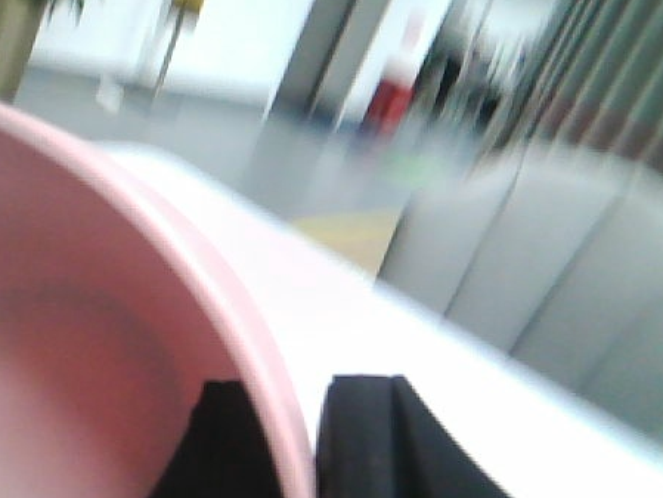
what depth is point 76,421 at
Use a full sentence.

The z-distance from the camera to point 76,421 is 15.1cm.

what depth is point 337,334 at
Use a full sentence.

The z-distance from the camera to point 337,334 is 60.9cm.

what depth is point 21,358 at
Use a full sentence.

The z-distance from the camera to point 21,358 is 15.1cm.

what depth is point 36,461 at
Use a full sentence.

The z-distance from the camera to point 36,461 is 15.2cm.

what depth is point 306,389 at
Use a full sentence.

The z-distance from the camera to point 306,389 is 51.2cm.

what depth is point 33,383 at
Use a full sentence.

The z-distance from the camera to point 33,383 is 15.2cm.

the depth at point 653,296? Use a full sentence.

From where the picture was taken, point 653,296 is about 103.1cm away.

